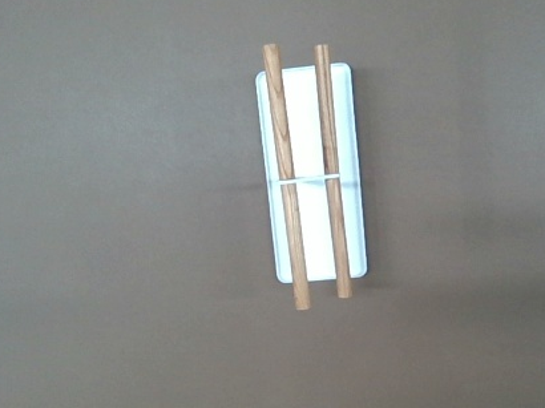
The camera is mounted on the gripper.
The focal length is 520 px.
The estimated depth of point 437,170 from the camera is 23 inches.
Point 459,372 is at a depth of 23 inches.
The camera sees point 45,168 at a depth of 25 inches.
